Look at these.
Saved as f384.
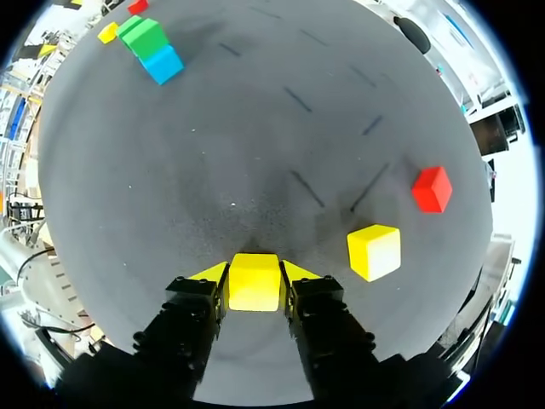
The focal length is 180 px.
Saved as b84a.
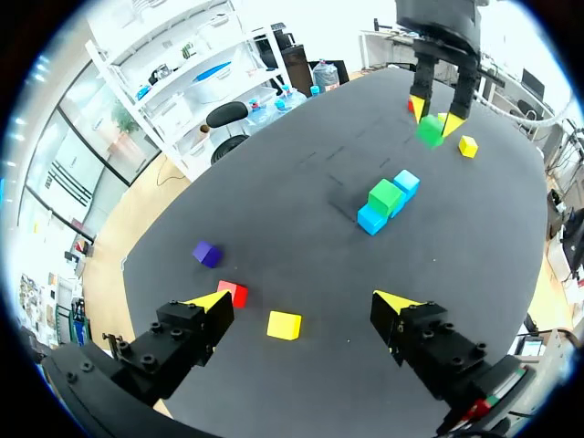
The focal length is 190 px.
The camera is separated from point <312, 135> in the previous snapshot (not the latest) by 126 millimetres.
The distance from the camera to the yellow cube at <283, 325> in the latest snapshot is 191 millimetres.
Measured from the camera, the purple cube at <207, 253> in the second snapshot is 263 millimetres away.
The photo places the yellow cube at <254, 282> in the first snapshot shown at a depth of 93 millimetres.
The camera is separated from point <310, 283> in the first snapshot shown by 73 millimetres.
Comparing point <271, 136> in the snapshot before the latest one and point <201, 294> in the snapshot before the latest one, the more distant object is point <271, 136> in the snapshot before the latest one.
